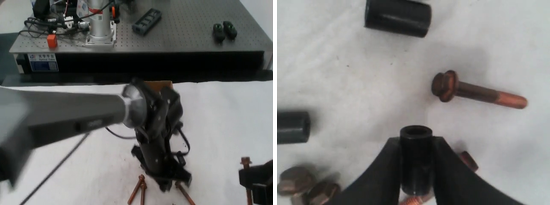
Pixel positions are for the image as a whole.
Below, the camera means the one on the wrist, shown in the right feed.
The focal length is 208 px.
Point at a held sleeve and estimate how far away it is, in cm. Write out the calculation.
Position in the image: (416, 170)
Edge pixels: (415, 125), (417, 195)
Span in pixels = sqrt((417 - 415)^2 + (195 - 125)^2) = 70 px
Actual span ≈ 3.4 cm
Depth = focal length * actual span / span in pixels = 208 * 3.4 / 70 = 10.1 cm
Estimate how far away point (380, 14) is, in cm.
9.4
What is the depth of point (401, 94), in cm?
12.0
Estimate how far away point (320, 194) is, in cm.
11.5
